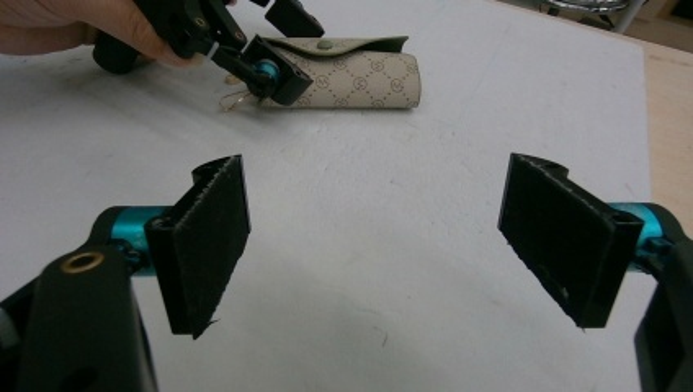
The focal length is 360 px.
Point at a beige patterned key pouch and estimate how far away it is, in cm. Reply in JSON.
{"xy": [362, 72], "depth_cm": 22.7}
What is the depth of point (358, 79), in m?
0.23
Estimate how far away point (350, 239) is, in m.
0.17
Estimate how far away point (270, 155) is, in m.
0.20
